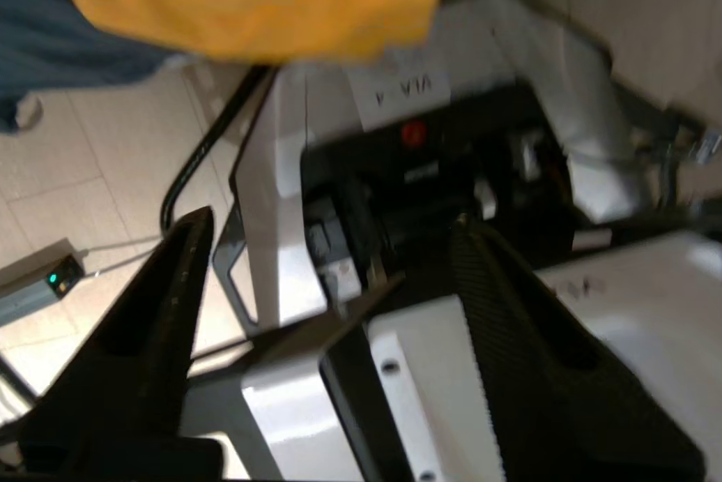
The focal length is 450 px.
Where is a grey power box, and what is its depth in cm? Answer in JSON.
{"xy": [35, 291], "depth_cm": 94.8}
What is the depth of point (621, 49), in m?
0.780
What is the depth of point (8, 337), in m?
1.107
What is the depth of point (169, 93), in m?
0.824
